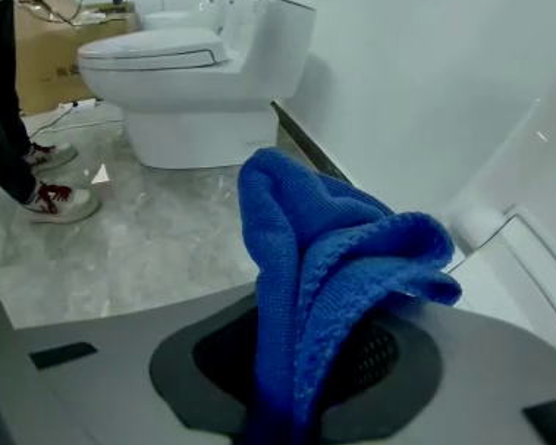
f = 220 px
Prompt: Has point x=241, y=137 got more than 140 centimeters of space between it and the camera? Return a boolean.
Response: False

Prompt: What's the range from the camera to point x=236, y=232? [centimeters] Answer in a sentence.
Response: The z-distance from the camera to point x=236, y=232 is 68.0 centimeters.

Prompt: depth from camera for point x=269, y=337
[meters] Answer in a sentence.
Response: The camera is separated from point x=269, y=337 by 0.083 meters.

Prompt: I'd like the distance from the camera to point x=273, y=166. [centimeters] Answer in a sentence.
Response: Looking through the camera, point x=273, y=166 is about 9.4 centimeters away.

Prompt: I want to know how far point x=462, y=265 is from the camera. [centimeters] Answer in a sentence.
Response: Seen from the camera, point x=462, y=265 lies at a depth of 15.1 centimeters.

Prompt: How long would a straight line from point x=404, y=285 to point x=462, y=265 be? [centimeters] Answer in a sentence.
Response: Point x=404, y=285 and point x=462, y=265 sit about 12.9 centimeters from each other.

